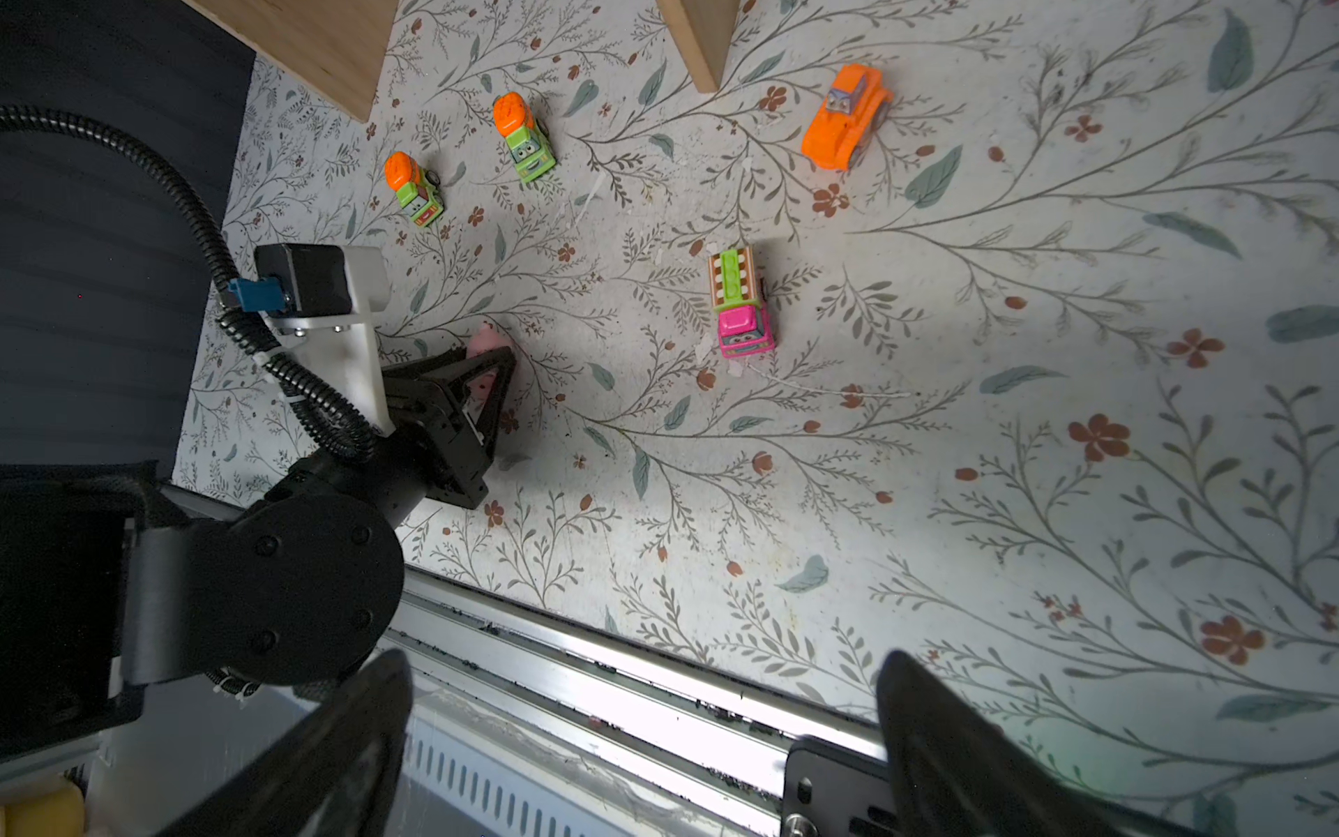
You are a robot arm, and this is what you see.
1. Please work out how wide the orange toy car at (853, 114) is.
0.03 m
